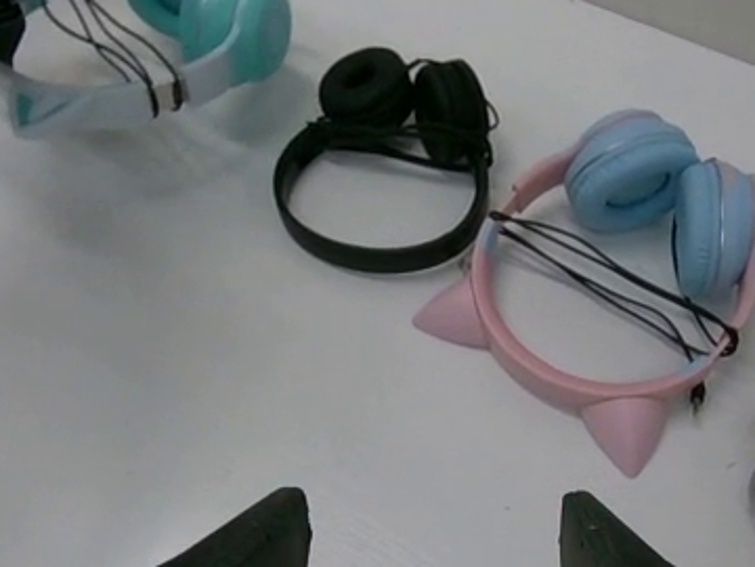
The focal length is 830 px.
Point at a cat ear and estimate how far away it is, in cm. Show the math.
Pixel: (451, 320)
Edges: (420, 329), (476, 312)
Apparent size = √((476 − 420)² + (329 − 312)²) = 59 px
Real size ≈ 3.9 cm
Distance = focal length × real size ÷ apparent size = 830 × 3.9 ÷ 59 = 54.9 cm
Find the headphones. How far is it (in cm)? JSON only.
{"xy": [372, 93], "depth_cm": 56.5}
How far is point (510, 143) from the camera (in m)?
0.615
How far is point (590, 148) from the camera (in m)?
0.525
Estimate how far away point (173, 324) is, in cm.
52.5
